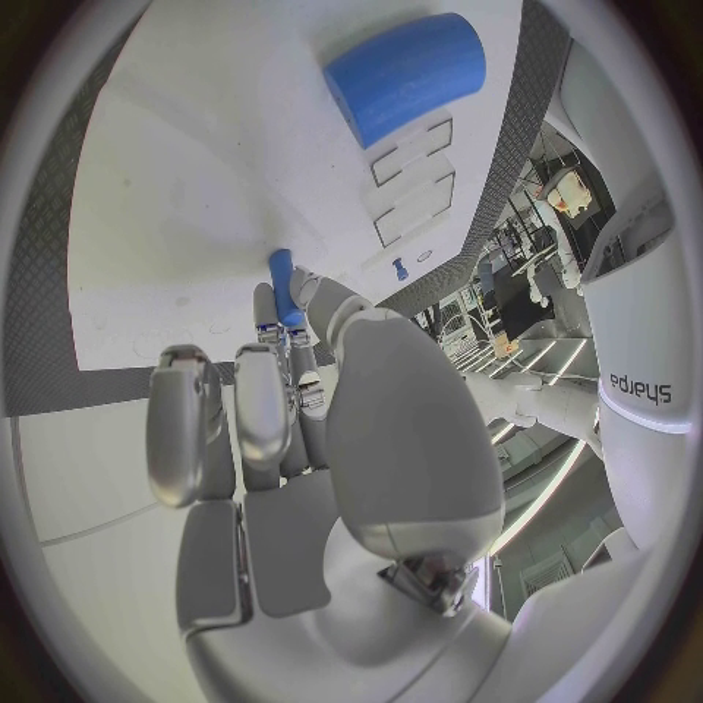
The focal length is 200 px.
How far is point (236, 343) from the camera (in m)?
0.234
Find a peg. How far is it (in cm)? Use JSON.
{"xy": [281, 286], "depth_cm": 12.8}
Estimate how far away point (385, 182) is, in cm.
10.7
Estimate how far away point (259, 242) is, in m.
0.122
